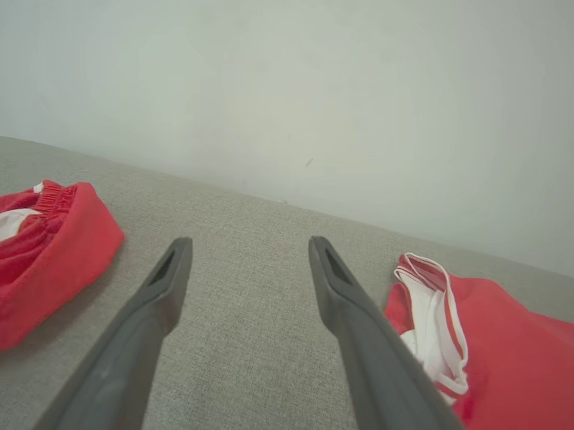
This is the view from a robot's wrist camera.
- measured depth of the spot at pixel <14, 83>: 56.8 cm
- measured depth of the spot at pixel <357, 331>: 7.3 cm
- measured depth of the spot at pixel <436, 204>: 52.6 cm
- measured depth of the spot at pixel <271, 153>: 53.9 cm
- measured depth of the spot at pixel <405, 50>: 41.7 cm
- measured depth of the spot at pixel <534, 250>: 53.1 cm
